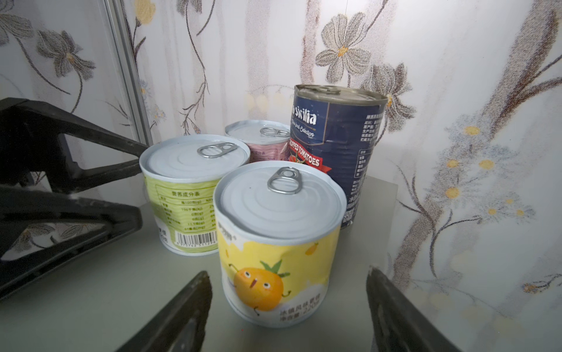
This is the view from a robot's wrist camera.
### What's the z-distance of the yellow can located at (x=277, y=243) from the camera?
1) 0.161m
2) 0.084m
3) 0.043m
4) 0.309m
2

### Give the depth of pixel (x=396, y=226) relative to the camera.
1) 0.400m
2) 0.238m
1

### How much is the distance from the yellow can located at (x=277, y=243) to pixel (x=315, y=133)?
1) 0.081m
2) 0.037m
1

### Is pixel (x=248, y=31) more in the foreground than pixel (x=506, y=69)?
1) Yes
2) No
2

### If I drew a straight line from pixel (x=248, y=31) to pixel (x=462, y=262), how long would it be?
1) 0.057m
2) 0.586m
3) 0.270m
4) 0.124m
2

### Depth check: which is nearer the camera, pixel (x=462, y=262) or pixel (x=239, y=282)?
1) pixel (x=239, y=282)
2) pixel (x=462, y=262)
1

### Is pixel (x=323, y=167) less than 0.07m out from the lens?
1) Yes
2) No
2

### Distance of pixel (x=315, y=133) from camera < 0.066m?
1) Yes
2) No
2

